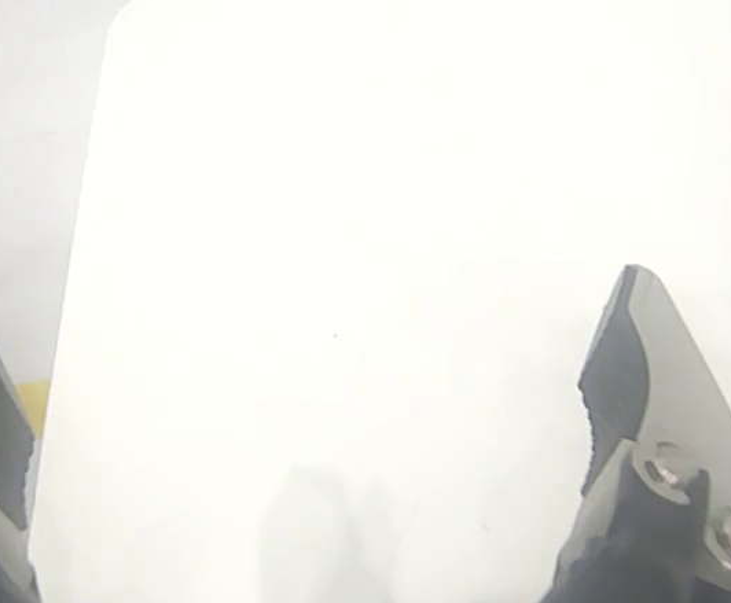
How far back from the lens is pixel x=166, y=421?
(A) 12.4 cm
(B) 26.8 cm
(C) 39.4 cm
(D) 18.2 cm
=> (B)
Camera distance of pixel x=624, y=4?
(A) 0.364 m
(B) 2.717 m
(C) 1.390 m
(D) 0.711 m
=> (A)
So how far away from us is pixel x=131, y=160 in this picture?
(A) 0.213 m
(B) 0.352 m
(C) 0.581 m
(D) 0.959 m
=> (B)
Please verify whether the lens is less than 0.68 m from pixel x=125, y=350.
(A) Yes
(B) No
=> (A)
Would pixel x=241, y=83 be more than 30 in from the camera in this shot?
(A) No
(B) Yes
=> (A)
